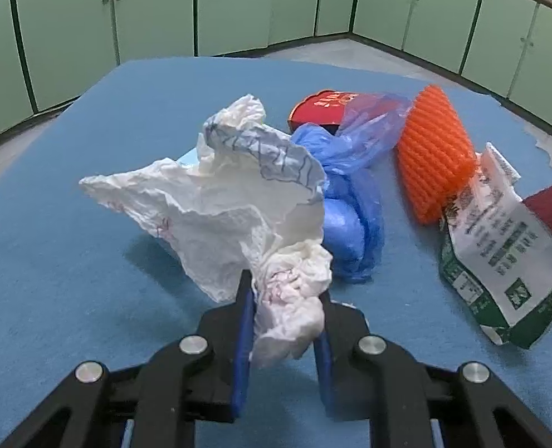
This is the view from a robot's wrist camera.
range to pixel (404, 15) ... 192 centimetres.
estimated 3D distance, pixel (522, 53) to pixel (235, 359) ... 226 centimetres.
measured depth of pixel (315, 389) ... 15 centimetres.
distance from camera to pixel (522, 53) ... 146 centimetres.
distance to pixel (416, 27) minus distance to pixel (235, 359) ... 182 centimetres.
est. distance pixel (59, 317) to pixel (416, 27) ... 247 centimetres.
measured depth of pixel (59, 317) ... 16 centimetres.
